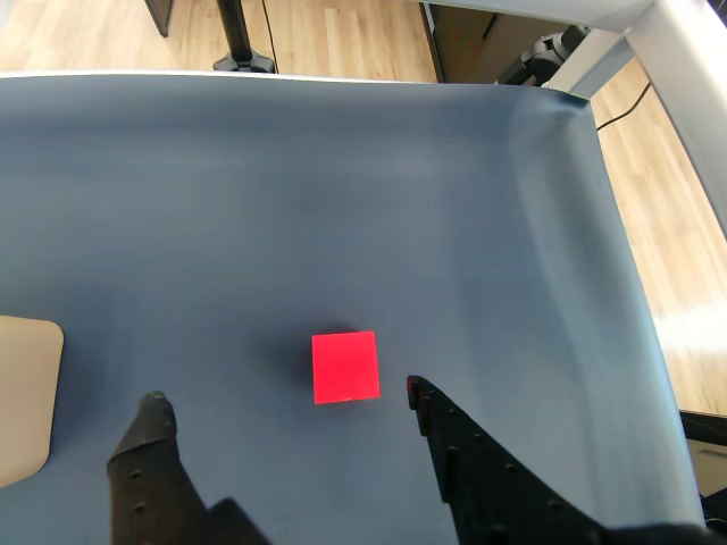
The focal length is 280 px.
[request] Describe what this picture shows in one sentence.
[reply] A bright red cube sits on a blue-grey surface between two black gripper fingers, with a beige rounded object at the left edge and a light wood floor beyond.
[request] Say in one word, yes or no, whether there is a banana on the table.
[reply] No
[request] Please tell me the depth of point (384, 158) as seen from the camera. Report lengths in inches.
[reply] 9.2
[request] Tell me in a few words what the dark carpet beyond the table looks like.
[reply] It's a light wood floor, not dark carpet.
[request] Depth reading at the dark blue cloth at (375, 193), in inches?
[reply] 9.0
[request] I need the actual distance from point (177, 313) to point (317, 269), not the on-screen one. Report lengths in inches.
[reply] 4.0
